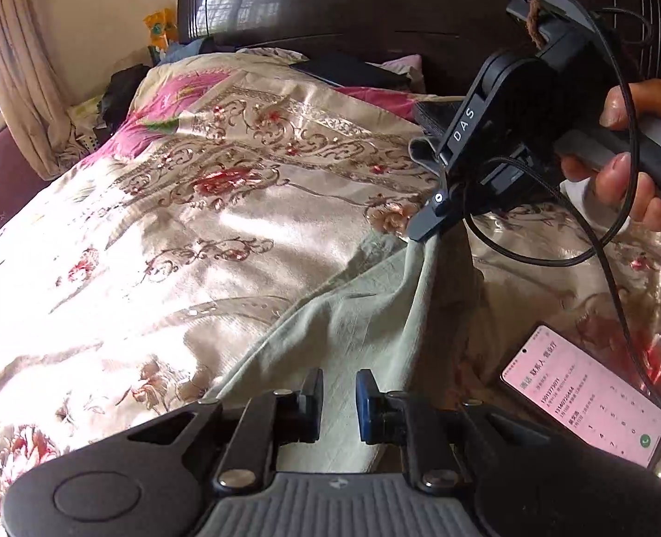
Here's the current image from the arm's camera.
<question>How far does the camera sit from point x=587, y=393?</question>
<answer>About 199 mm.</answer>
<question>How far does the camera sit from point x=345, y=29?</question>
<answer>About 745 mm.</answer>
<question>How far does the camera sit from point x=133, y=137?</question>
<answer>About 667 mm.</answer>
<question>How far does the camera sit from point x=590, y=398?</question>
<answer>About 195 mm.</answer>
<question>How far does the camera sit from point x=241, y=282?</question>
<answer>About 343 mm.</answer>
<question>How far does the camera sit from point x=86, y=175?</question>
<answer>About 683 mm.</answer>
